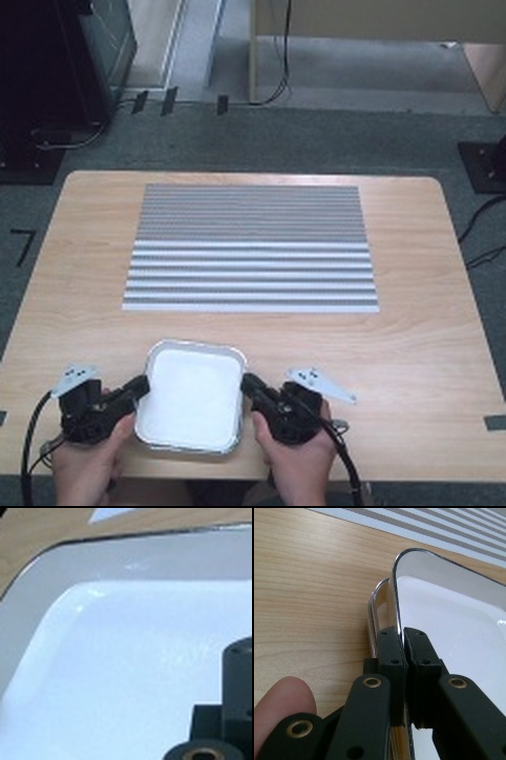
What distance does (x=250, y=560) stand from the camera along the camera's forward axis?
15.9 cm

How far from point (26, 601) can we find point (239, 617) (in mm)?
97

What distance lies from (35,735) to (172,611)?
7.1 cm

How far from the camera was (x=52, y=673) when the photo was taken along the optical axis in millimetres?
212

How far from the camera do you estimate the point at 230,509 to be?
232 mm

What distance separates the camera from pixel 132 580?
204 millimetres

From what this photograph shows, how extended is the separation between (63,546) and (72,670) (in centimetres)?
5.0

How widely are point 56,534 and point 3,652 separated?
0.546 feet

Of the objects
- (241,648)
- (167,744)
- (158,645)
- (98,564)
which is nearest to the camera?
(241,648)

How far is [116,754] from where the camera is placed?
17.3 cm

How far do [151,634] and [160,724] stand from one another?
0.037 metres

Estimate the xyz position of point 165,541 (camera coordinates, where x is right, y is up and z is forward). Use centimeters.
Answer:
(1.4, 3.2, 17.8)

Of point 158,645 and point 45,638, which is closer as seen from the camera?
point 158,645

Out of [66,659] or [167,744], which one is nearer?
[167,744]

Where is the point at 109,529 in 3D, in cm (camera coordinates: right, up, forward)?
(-0.8, 6.2, 31.3)

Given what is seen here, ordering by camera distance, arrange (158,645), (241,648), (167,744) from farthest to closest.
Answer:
(158,645) → (167,744) → (241,648)

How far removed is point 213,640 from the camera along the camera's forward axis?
0.168 m

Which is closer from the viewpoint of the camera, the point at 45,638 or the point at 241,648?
the point at 241,648

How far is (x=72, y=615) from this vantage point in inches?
8.66

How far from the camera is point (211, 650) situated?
0.549 feet

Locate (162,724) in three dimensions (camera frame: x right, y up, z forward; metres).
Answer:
(0.013, -0.030, 0.166)

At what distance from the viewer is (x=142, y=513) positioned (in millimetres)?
295

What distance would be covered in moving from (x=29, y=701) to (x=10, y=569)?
20.4 cm
